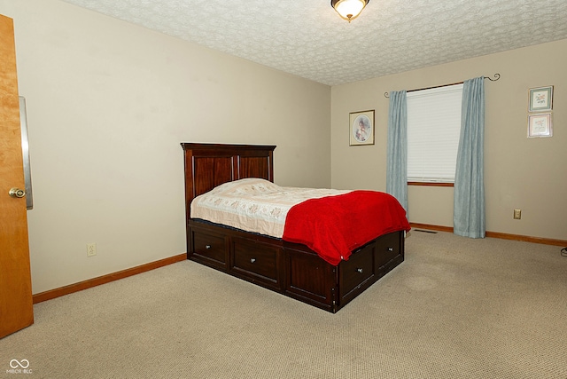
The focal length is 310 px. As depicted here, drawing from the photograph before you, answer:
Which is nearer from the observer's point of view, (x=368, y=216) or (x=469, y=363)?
(x=469, y=363)

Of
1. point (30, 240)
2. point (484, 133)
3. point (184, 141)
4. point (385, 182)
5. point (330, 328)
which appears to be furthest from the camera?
point (385, 182)

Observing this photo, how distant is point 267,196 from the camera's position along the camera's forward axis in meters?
3.34

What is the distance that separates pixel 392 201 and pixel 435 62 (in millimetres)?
2648

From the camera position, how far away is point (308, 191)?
12.0 ft

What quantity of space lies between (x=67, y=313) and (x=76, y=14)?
2.52m

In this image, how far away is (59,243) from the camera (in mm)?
2734

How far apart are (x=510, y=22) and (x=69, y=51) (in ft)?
14.1

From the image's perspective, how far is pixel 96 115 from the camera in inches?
115

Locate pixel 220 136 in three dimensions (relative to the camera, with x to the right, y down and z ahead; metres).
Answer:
(-0.82, -0.69, 4.07)

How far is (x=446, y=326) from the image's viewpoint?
7.04 feet

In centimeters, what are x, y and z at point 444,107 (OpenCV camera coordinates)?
(247, -125, 482)

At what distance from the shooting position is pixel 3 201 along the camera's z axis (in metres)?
2.02

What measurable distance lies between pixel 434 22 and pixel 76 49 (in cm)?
345

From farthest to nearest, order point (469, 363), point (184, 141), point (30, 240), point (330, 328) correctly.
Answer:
1. point (184, 141)
2. point (30, 240)
3. point (330, 328)
4. point (469, 363)

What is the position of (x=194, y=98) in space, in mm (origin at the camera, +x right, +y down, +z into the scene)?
(-1060, -1076, 3740)

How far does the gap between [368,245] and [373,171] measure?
3.07 metres

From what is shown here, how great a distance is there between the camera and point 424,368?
1.71 m

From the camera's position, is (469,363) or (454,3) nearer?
(469,363)

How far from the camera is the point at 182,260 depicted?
3.69m

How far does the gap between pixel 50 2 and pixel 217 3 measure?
53.8 inches

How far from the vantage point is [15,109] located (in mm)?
2066
